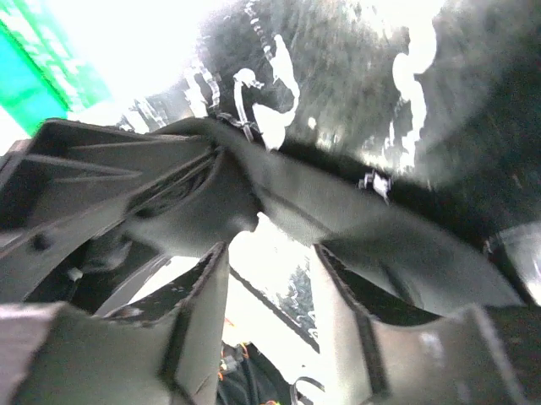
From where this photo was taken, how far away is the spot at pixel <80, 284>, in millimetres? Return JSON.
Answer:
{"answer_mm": 159}
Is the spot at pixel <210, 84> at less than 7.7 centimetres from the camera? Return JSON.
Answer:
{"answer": false}
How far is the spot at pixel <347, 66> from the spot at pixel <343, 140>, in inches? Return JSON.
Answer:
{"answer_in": 0.9}
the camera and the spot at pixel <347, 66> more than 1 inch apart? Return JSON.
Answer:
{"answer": true}
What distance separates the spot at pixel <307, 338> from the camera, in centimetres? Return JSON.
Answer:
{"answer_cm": 33.9}
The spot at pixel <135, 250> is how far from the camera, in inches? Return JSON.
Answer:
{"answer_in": 6.6}
